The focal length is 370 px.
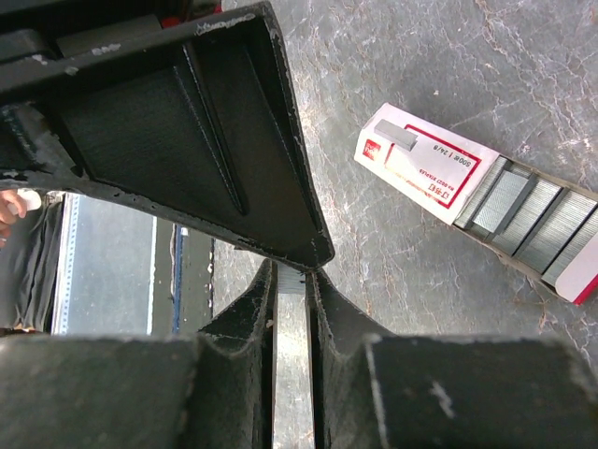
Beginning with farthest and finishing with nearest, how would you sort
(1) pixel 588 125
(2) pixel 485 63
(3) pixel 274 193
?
1. (2) pixel 485 63
2. (1) pixel 588 125
3. (3) pixel 274 193

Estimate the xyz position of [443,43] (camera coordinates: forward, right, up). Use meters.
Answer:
(0.199, 0.080, 0.100)

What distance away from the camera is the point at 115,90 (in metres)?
0.09

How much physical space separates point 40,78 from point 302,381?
8.78 inches

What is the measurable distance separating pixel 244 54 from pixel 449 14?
152mm

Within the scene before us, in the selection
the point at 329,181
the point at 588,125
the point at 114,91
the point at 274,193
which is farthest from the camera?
the point at 329,181

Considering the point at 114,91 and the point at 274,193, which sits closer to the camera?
the point at 114,91

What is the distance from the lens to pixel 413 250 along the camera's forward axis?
197 mm

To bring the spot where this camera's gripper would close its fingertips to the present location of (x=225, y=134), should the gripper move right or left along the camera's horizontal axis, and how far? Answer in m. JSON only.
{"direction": "left", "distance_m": 0.018}

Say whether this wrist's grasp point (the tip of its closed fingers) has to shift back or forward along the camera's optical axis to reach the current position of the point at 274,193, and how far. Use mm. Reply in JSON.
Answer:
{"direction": "back", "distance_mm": 36}

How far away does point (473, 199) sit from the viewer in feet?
0.55

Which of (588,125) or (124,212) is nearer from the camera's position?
(588,125)

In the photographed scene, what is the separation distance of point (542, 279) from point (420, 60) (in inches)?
5.28

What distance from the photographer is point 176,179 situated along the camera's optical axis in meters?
0.10

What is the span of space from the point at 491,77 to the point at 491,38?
20 mm

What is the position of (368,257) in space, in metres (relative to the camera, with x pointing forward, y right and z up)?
(0.217, 0.042, -0.019)

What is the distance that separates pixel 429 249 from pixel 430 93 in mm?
86

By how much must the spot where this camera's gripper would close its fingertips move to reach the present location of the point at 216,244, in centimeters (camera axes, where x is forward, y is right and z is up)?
(18.7, -7.2, 0.0)

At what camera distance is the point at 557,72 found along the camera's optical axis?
0.520ft

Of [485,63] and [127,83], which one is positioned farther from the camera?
[485,63]

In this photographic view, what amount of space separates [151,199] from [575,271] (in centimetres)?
15.0

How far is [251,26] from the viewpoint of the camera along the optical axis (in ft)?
0.31

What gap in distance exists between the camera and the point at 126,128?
0.09 metres

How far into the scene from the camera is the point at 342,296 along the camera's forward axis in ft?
0.34

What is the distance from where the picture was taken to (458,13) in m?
0.20

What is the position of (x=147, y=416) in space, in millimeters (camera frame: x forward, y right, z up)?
(30, -12, -16)

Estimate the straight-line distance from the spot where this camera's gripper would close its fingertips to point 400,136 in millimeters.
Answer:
94
